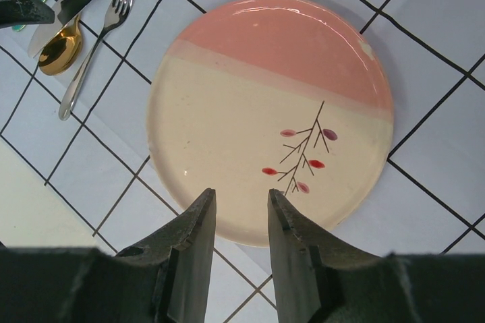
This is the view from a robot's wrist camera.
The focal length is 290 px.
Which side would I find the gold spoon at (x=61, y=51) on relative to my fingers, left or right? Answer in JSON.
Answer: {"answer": "left"}
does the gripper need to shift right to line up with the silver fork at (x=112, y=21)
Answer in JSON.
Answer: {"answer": false}
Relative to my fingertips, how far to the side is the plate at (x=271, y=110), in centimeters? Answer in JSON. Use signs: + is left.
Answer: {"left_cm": -2.4}
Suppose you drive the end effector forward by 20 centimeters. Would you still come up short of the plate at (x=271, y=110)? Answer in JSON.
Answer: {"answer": false}
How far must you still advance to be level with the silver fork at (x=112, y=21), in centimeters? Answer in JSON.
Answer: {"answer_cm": 20.5}
